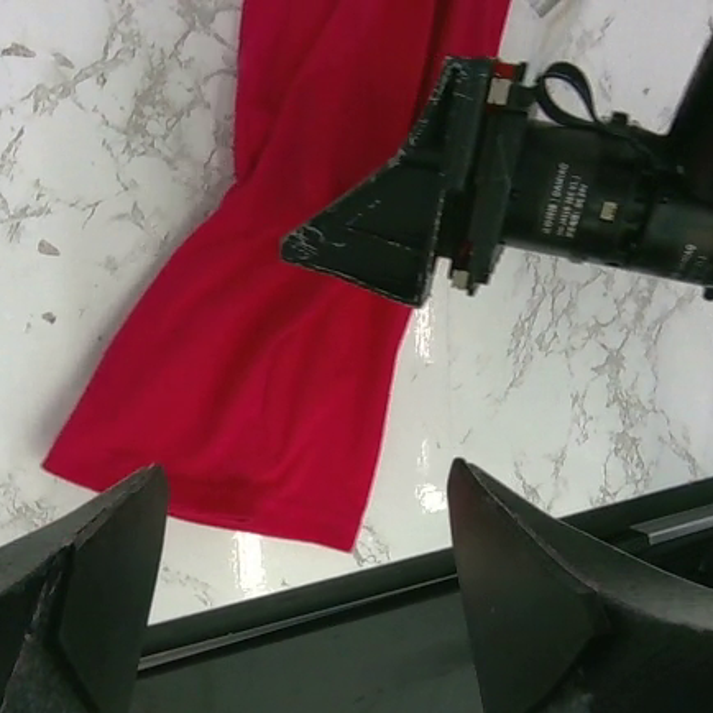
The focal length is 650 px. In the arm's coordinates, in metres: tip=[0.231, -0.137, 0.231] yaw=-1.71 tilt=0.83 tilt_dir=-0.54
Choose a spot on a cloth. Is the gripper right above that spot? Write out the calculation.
Cloth: at (245, 373)
Where the gripper would land: (151, 384)
Error right in the picture ≈ 0.053 m
Error up in the picture ≈ 0.002 m
Picture right, in the arm's axes = (cos(yaw), sin(yaw)) = (cos(-1.71), sin(-1.71)) = (-0.139, -0.990)
Picture up, in the arm's axes = (-sin(yaw), cos(yaw)) = (0.990, -0.139)
Move = error right · picture right + error up · picture up = 0.053 · (-0.139, -0.990) + 0.002 · (0.990, -0.139) = (-0.005, -0.053) m
Target = tip + move = (0.231, -0.137) + (-0.005, -0.053) = (0.226, -0.190) m
Length of the move = √((-0.005)² + (-0.053)²) = 0.053 m
Lined up (within 0.02 m)? 0.053 ≥ 0.02, so no
